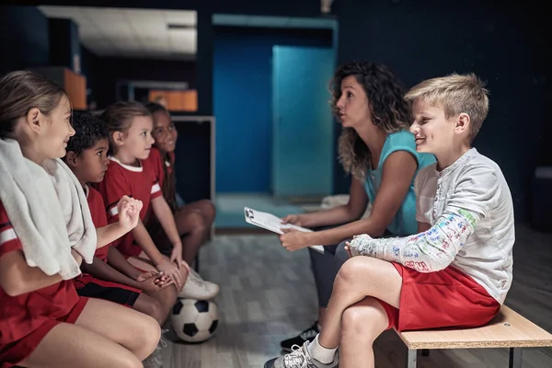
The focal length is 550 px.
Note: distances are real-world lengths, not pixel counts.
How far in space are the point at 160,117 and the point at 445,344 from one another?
5.70 ft

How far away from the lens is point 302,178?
658 centimetres

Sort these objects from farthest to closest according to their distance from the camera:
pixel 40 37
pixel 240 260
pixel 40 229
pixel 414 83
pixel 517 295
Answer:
1. pixel 40 37
2. pixel 240 260
3. pixel 414 83
4. pixel 517 295
5. pixel 40 229

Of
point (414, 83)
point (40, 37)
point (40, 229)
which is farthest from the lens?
point (40, 37)

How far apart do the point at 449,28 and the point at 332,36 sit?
198 inches

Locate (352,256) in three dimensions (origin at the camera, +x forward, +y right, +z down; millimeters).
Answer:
(1557, 218, 205)

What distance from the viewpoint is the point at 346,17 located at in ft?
10.0

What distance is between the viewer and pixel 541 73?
1609 millimetres

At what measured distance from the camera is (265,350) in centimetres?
212

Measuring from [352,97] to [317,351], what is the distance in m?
0.96

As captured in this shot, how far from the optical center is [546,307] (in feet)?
5.41

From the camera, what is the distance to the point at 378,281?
141cm

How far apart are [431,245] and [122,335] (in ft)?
2.63

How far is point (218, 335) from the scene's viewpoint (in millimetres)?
2277

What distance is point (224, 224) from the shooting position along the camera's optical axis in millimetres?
4922

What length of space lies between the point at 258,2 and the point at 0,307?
385 cm

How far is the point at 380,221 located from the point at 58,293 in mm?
1071

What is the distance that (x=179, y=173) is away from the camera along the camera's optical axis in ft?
15.6

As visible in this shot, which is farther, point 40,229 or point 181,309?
point 181,309

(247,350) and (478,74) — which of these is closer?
(478,74)

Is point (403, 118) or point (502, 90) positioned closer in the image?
point (502, 90)

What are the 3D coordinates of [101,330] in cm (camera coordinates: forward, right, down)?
(135, -43, 36)

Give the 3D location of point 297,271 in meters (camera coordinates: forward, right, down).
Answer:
(3.39, 0.13, 0.54)
